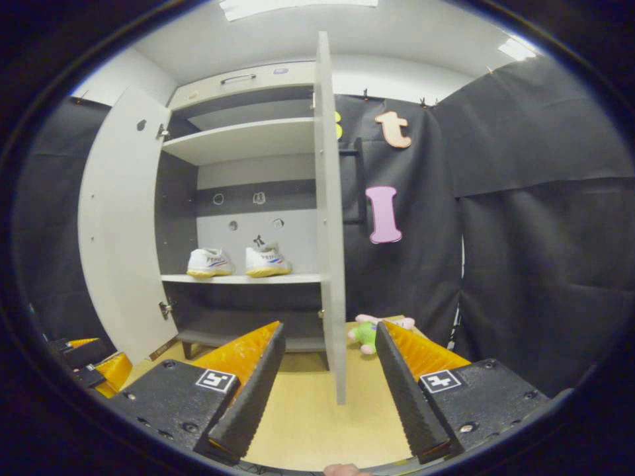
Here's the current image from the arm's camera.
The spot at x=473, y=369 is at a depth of 56 millimetres.
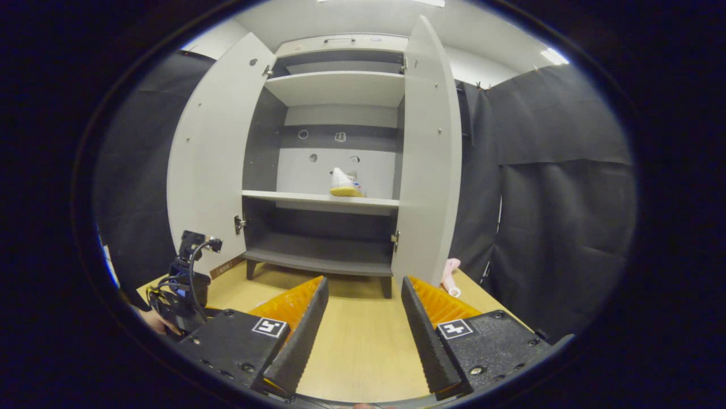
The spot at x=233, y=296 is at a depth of 367 millimetres.
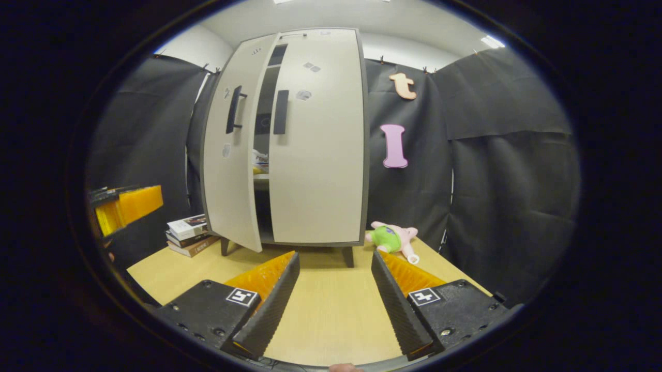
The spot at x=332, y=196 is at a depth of 447 millimetres.
